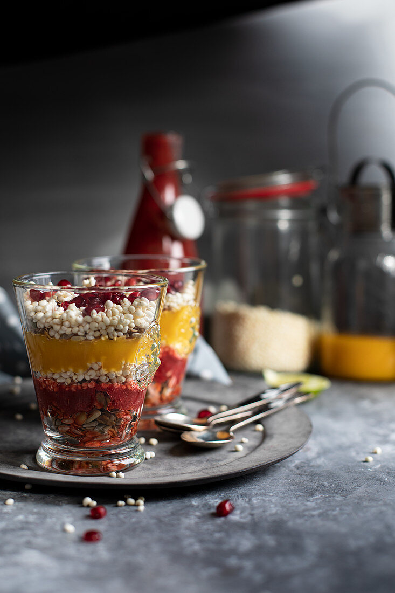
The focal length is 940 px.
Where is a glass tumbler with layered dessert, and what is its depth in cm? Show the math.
Pixel: (91, 364)
Opposite edges: (89, 474), (91, 275)
Size in the image = √((91 − 89)² + (474 − 275)²) = 199 px
True size ≈ 10.7 cm
Distance from the camera = focal length × true size ÷ size in the image = 940 × 10.7 ÷ 199 = 50.5 cm
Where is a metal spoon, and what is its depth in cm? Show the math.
Pixel: (225, 415)
Opposite edges: (160, 427), (296, 391)
Size in the image = √((296 − 160)² + (427 − 391)²) = 141 px
True size ≈ 8.5 cm
Distance from the camera = focal length × true size ÷ size in the image = 940 × 8.5 ÷ 141 = 56.7 cm
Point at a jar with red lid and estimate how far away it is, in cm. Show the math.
Pixel: (265, 270)
Opposite edges: (262, 369), (267, 173)
Size in the image = √((267 − 262)² + (369 − 173)²) = 196 px
True size ≈ 15.5 cm
Distance from the camera = focal length × true size ÷ size in the image = 940 × 15.5 ÷ 196 = 74.3 cm
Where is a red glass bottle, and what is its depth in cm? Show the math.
Pixel: (158, 199)
Opposite edges: (157, 253), (160, 132)
Size in the image = √((160 − 157)² + (253 − 132)²) = 121 px
True size ≈ 9.2 cm
Distance from the camera = focal length × true size ÷ size in the image = 940 × 9.2 ÷ 121 = 71.5 cm
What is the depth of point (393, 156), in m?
0.782
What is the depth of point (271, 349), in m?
0.720
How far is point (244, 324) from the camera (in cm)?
72.6
